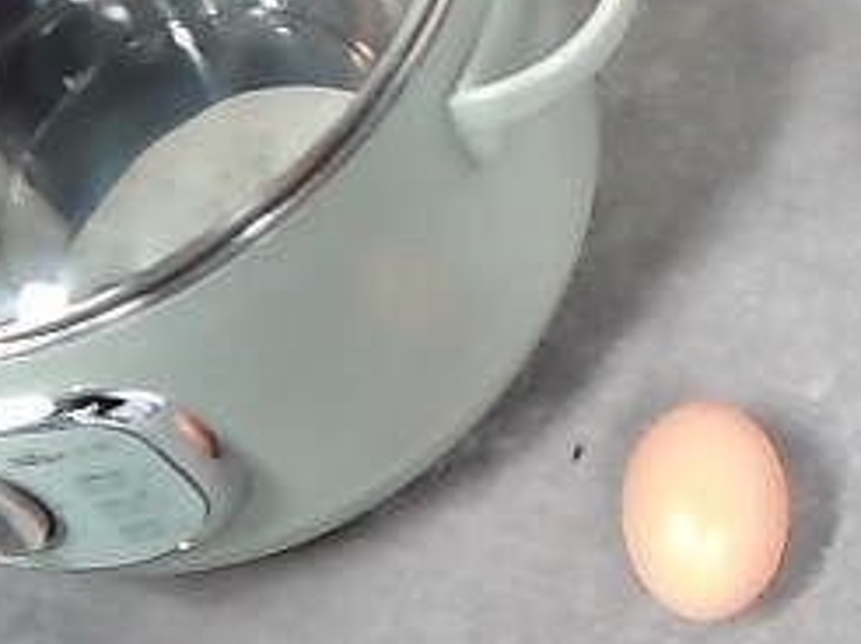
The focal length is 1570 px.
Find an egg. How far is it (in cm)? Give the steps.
Pixel: (708, 505)
Edge pixels: (707, 400), (707, 621)
Apparent size = 621 - 400 = 221 px
Real size ~ 5.7 cm
Depth = focal length * real size / apparent size = 1570 * 5.7 / 221 = 40.5 cm
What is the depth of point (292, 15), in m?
0.48
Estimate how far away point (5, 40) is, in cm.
47.7
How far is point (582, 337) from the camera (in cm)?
46.8
